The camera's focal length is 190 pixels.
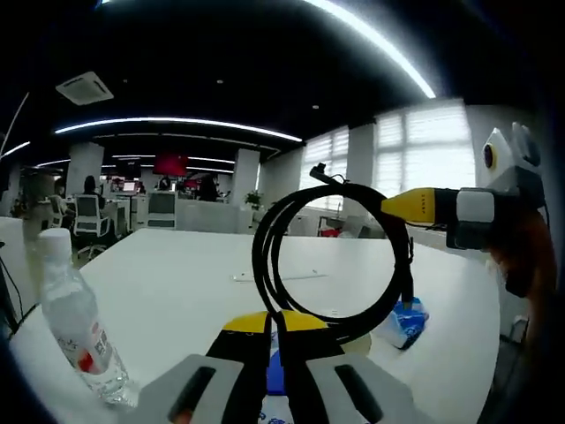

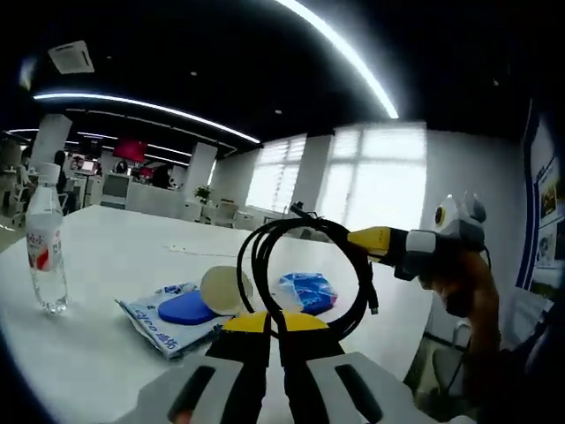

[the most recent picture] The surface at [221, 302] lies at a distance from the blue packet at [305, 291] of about 0.179 meters.
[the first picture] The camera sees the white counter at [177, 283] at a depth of 0.379 meters.
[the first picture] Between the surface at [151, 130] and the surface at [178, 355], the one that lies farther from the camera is the surface at [151, 130].
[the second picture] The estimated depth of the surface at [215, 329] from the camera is 0.201 meters.
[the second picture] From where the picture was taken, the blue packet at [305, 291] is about 0.352 meters away.
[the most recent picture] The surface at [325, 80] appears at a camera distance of 1.986 meters.
